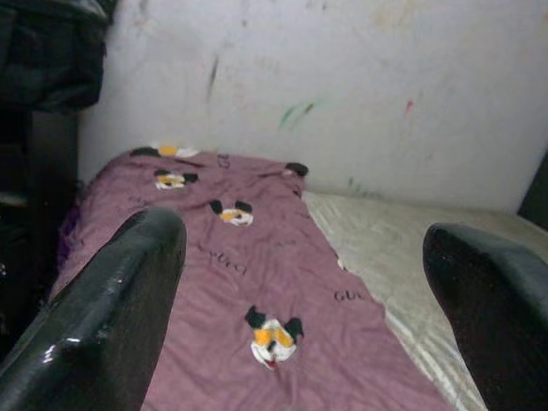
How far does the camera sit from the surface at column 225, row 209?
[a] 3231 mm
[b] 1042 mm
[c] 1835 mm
[b] 1042 mm
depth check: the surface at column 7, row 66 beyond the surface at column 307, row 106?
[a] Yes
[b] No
[b] No
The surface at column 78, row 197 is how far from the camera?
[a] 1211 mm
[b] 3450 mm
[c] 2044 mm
[a] 1211 mm
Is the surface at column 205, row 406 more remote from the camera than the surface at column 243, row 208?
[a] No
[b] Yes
[a] No
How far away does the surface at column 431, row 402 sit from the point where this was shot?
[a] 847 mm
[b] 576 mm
[b] 576 mm
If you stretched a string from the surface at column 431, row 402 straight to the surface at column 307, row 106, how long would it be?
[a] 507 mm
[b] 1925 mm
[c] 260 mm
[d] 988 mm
[d] 988 mm
